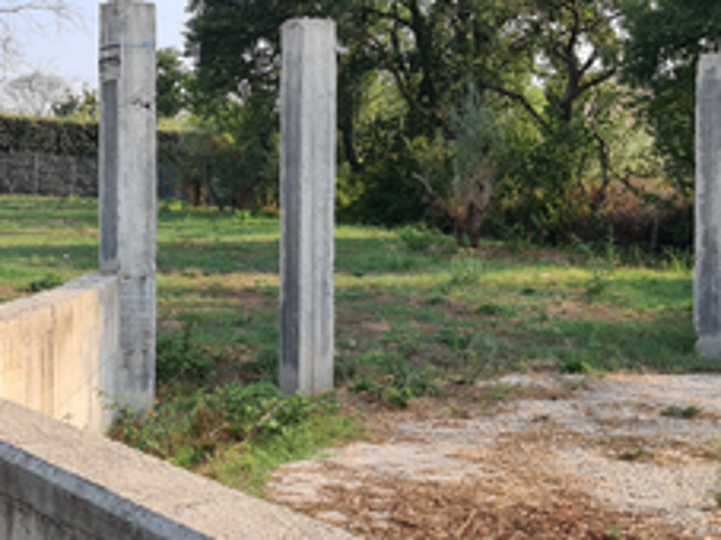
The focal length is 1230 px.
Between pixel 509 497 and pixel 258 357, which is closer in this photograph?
pixel 509 497

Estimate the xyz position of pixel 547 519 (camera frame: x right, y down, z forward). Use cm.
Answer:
(90, 122, 617)

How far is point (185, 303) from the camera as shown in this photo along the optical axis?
14580 millimetres

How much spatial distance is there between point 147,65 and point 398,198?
2380cm

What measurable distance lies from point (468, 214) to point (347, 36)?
9147mm

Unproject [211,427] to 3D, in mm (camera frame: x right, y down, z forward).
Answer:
(-1000, 1048, 8125)

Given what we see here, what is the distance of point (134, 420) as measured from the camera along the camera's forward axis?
8.84 metres

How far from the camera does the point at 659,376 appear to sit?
11.2 metres

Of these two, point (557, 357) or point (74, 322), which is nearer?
point (74, 322)

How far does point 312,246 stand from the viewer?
9.53m

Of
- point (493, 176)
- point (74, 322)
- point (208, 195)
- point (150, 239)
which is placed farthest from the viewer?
point (208, 195)

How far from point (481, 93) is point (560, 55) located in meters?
2.10

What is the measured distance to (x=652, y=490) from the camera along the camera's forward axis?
6.86 m

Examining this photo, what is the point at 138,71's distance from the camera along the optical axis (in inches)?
353

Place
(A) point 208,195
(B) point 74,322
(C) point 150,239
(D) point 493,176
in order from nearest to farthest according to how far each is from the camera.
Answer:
1. (B) point 74,322
2. (C) point 150,239
3. (D) point 493,176
4. (A) point 208,195

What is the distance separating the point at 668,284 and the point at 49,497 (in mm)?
16421

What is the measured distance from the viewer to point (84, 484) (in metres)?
2.56

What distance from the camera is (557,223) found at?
85.1 ft

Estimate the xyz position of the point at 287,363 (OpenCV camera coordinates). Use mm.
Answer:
(-578, 731, 9570)

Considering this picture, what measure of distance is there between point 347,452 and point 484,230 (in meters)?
19.8

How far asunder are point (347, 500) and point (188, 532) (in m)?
4.24

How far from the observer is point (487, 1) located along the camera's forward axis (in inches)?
1051

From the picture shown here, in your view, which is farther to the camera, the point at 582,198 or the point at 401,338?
the point at 582,198
